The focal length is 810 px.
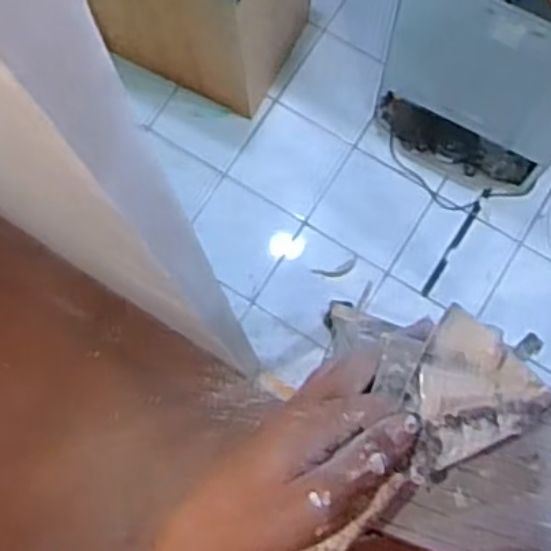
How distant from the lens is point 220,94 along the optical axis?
96.13 inches

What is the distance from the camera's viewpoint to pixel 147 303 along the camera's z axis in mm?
2469

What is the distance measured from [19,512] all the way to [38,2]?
2422 millimetres

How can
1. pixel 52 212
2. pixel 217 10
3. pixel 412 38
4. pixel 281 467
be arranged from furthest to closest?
pixel 52 212 → pixel 412 38 → pixel 217 10 → pixel 281 467

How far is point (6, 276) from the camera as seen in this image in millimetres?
2496

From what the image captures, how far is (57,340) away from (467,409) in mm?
2239

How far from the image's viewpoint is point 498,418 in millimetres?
427

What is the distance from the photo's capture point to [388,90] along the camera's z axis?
239.2cm

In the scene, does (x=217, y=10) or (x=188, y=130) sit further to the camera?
(x=188, y=130)

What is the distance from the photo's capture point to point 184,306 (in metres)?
2.520

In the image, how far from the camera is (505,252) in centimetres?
239.4

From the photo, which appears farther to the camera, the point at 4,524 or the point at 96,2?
the point at 4,524

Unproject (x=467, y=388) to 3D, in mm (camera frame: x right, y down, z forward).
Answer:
(101, 59, 429)

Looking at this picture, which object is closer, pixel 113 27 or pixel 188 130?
pixel 113 27

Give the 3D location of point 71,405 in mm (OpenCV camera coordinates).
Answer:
(-632, 403, 2534)

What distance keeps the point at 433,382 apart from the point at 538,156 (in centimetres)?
203.8

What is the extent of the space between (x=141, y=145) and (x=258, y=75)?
45.9cm

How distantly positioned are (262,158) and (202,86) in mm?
309

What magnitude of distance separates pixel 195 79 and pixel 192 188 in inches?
15.87

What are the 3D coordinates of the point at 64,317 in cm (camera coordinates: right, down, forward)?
(-65.2, 12.8, 251.9)

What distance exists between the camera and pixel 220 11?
2.026m

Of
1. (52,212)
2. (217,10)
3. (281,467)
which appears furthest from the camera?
(52,212)

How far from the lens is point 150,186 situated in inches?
105.28
